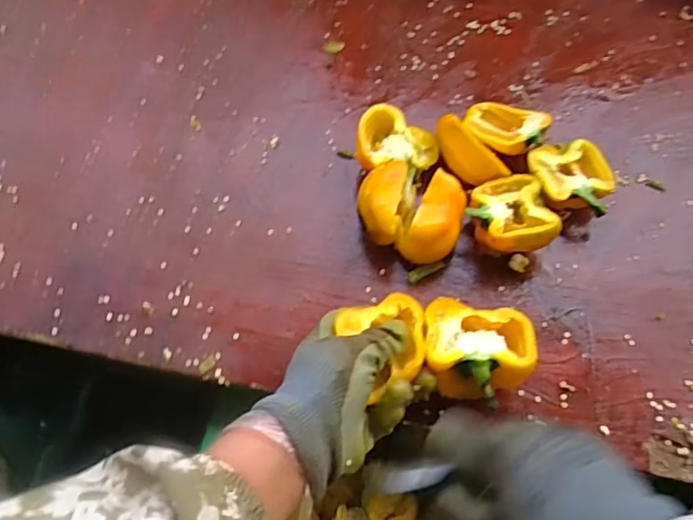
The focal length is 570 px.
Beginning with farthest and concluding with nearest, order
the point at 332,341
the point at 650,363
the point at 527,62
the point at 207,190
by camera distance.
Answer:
the point at 527,62 → the point at 207,190 → the point at 650,363 → the point at 332,341

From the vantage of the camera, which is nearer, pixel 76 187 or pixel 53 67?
pixel 76 187

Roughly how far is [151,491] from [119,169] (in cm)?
34.9

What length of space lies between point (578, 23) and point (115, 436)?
64.5 cm

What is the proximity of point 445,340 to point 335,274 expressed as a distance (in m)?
0.124

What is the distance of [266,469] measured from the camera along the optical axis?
0.292 meters

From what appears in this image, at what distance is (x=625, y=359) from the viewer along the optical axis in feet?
1.442

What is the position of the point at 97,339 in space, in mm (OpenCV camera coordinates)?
(-201, 64, 458)

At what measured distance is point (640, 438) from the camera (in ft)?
1.348

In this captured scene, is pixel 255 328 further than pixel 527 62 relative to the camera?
No

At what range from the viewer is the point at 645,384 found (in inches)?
16.90

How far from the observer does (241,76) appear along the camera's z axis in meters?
0.598

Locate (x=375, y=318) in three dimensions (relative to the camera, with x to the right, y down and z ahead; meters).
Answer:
(0.021, 0.041, 0.403)

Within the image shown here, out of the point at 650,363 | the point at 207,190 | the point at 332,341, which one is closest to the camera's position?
the point at 332,341

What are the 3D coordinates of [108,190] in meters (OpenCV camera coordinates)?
(-0.222, -0.065, 0.531)

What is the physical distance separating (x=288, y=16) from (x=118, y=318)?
0.388 meters

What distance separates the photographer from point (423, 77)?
1.925 feet

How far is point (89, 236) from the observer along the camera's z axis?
0.506 metres

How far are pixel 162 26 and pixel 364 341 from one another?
475 mm

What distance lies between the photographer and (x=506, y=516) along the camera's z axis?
295mm

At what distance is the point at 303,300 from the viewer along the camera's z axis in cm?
47.0

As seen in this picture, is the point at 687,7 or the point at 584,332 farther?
the point at 687,7

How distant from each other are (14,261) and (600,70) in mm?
591
